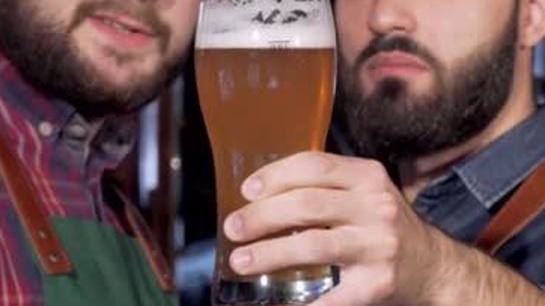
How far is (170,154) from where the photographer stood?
4556 millimetres

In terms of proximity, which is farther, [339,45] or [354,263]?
[339,45]

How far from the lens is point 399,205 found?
106 centimetres

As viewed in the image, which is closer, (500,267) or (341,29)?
(500,267)

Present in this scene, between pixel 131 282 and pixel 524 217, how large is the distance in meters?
0.60

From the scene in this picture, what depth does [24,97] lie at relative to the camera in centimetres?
179

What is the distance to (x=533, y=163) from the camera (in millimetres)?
1901

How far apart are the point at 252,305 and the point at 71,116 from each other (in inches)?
28.8

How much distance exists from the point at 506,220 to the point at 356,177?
752 mm

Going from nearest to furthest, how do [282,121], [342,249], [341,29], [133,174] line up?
[342,249]
[282,121]
[341,29]
[133,174]

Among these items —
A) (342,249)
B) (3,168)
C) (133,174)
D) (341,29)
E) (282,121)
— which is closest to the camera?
(342,249)

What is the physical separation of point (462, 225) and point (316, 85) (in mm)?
731

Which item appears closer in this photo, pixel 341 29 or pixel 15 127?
pixel 15 127

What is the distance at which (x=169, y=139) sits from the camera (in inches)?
180

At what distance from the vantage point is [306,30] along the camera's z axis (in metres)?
1.23

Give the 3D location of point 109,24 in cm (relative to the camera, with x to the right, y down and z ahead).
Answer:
(-25, -20, 180)

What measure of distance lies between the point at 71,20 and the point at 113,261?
1.23 feet

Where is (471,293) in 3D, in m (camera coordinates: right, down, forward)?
(0.20, 0.14, 1.16)

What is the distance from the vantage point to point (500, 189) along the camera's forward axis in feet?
6.14

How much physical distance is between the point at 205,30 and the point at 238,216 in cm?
31

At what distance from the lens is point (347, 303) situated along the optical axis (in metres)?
1.04

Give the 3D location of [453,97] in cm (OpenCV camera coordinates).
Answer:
(30, -9, 196)

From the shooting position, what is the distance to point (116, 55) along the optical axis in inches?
70.6
